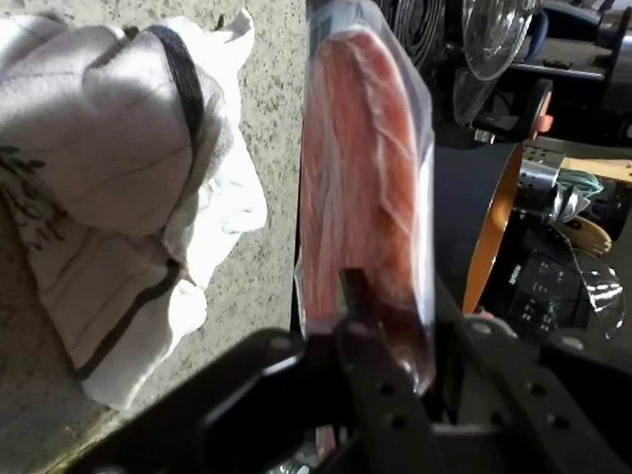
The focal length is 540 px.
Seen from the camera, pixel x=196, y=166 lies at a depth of 33.3 centimetres.
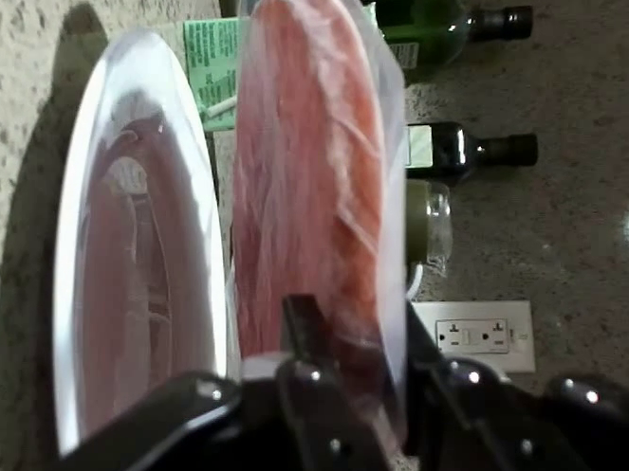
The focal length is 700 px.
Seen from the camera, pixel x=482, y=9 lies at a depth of 73.3 centimetres.
